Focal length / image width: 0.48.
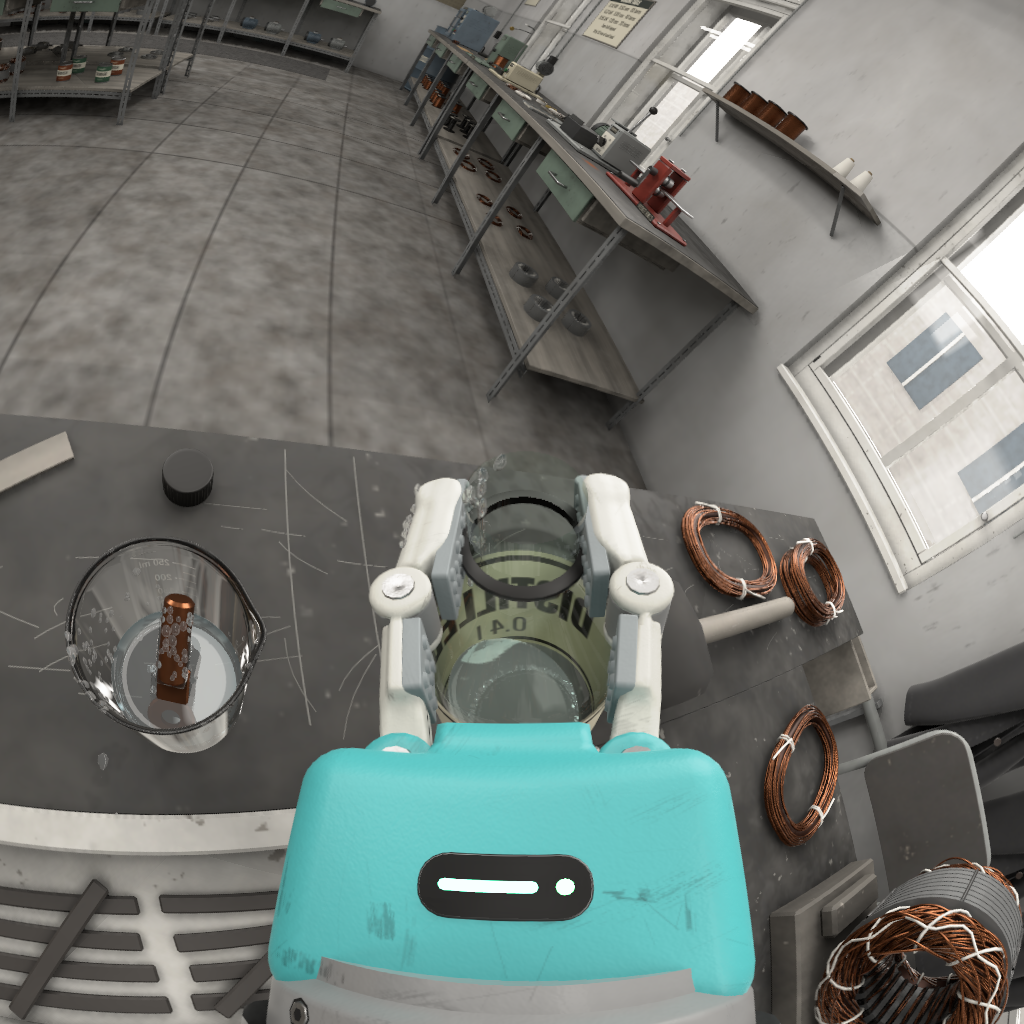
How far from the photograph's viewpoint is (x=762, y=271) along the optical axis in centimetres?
150.6

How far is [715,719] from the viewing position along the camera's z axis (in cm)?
38.4

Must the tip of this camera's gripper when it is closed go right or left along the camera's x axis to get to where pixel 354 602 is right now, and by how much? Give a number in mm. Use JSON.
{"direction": "left", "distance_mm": 95}

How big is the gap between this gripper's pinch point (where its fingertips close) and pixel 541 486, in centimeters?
30.0

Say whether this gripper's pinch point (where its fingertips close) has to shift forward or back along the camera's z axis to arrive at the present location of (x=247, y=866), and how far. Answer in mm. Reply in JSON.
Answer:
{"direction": "forward", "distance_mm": 61}

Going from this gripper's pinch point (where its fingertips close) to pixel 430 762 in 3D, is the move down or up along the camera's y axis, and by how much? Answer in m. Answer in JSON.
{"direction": "down", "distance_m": 0.028}

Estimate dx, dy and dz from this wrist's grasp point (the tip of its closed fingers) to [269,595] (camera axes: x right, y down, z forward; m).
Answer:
(-0.137, 0.043, 0.130)

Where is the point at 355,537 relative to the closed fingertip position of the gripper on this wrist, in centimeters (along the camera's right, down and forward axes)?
(-10.1, 1.2, 18.0)

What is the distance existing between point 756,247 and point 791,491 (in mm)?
933

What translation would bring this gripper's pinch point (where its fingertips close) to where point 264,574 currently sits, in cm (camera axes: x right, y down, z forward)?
(-14.3, 3.2, 13.4)

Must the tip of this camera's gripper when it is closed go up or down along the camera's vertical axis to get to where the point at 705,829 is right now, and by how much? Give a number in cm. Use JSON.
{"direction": "down", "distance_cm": 3.3}

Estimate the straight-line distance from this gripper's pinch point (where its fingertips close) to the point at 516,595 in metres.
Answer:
0.020

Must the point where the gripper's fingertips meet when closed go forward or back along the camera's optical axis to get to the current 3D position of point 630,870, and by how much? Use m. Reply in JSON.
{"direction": "back", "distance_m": 0.077}

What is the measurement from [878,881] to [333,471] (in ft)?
5.999

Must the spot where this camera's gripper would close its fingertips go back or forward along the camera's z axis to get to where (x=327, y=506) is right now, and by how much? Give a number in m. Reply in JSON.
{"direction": "forward", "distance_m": 0.180}

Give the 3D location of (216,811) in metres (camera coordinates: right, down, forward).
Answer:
(-0.141, 0.143, 0.176)

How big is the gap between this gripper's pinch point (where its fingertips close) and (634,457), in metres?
1.981

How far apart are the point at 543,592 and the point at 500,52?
393.6 centimetres

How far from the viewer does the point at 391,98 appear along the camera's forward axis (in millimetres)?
3545

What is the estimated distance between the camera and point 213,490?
26.0 centimetres
